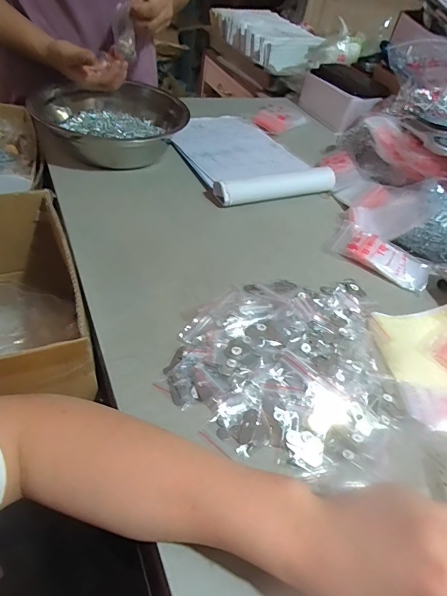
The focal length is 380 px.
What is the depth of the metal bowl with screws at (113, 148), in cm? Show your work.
Endpoints: (33, 123), (190, 120)
Real size ≈ 26.6 cm
Apparent size = √((190 - 33)² + (123 - 120)²) = 157 px
Depth = focal length · real size / apparent size = 380 · 26.6 / 157 = 64.4 cm
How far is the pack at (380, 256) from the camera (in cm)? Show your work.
Endpoints: (334, 233), (428, 282)
Real size ≈ 15.3 cm
Apparent size = √((428 - 334)² + (282 - 233)²) = 106 px
Depth = focal length · real size / apparent size = 380 · 15.3 / 106 = 54.8 cm
